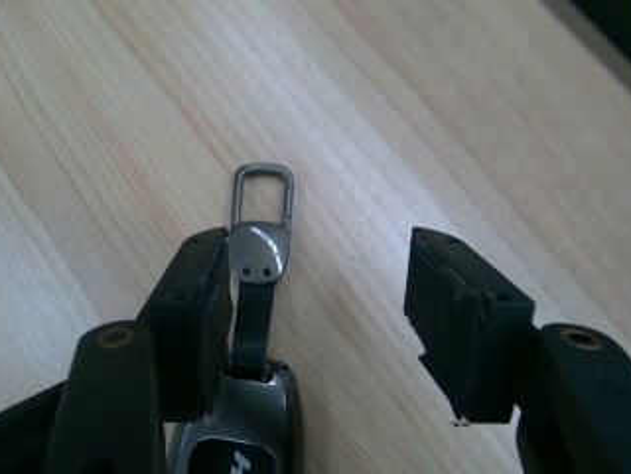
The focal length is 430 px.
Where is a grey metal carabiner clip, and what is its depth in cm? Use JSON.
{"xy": [259, 239], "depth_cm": 14.4}
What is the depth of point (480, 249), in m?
0.151
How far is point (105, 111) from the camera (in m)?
0.162
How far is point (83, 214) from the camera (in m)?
0.156
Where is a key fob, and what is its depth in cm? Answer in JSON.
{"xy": [245, 439], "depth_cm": 12.6}
